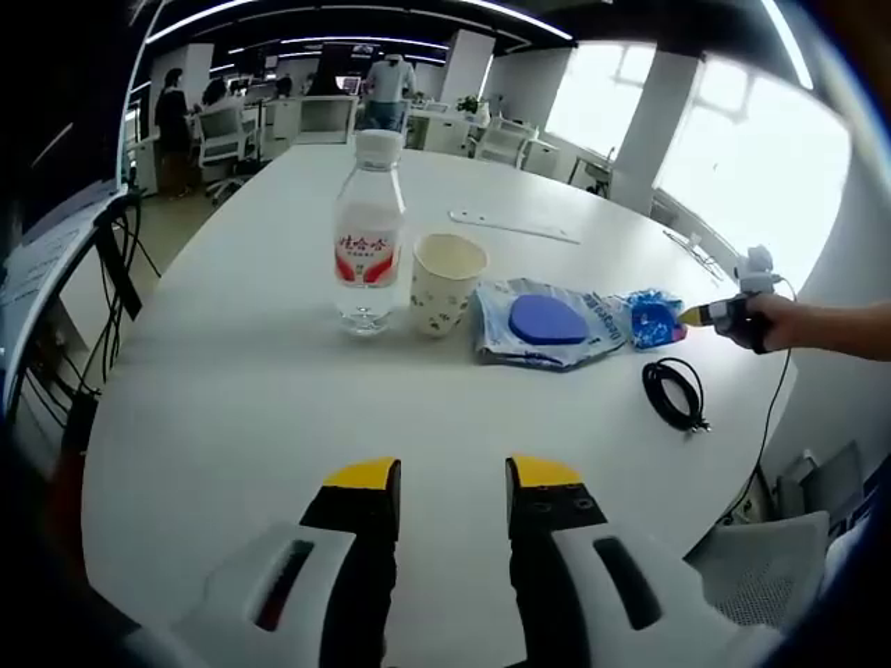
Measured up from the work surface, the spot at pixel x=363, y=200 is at 12.8 cm.
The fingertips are 8.2 cm off the work surface.
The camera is 20.3 cm above the work surface.
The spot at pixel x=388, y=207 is 12.3 cm above the work surface.
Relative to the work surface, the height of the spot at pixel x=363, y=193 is 13.2 cm.
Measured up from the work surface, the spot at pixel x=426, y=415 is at 0.0 cm.
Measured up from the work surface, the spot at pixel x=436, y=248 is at 6.9 cm.
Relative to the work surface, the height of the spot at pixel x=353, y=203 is 12.5 cm.
